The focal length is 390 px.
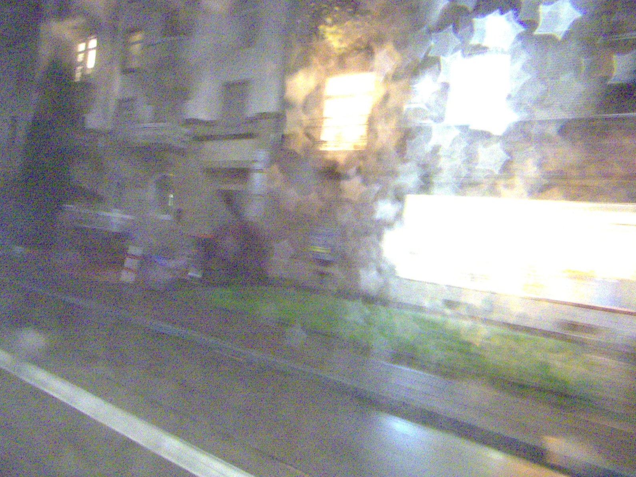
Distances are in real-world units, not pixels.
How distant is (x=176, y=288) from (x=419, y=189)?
729 centimetres

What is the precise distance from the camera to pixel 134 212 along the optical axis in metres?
17.7

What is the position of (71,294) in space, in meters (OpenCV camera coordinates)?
(-4.90, 1.07, 7.50)

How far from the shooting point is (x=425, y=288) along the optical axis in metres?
11.4

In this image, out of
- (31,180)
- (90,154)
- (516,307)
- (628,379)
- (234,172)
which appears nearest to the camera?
(628,379)

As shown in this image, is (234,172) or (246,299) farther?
(234,172)

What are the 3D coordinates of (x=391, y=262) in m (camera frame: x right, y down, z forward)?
(2.21, 0.70, 11.94)

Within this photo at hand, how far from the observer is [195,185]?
16.1 m

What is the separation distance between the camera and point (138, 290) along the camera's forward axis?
8408 mm

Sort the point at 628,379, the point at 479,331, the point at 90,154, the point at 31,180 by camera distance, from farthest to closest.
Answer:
the point at 90,154, the point at 31,180, the point at 479,331, the point at 628,379

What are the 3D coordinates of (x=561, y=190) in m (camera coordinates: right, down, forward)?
(5.94, -1.13, 9.98)

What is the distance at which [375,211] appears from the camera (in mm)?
12338

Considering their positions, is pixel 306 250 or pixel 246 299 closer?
pixel 246 299

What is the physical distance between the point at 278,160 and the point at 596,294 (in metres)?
10.7

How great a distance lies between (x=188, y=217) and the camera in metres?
16.1

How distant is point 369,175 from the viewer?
41.0 feet

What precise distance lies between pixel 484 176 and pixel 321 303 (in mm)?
5169

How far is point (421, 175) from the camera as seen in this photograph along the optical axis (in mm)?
10897

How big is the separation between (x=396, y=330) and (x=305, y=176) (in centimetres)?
759

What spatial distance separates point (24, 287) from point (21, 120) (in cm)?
2321

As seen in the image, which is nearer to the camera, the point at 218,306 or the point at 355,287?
the point at 218,306

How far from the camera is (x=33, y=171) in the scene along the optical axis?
12224 mm

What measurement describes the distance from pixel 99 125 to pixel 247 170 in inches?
403
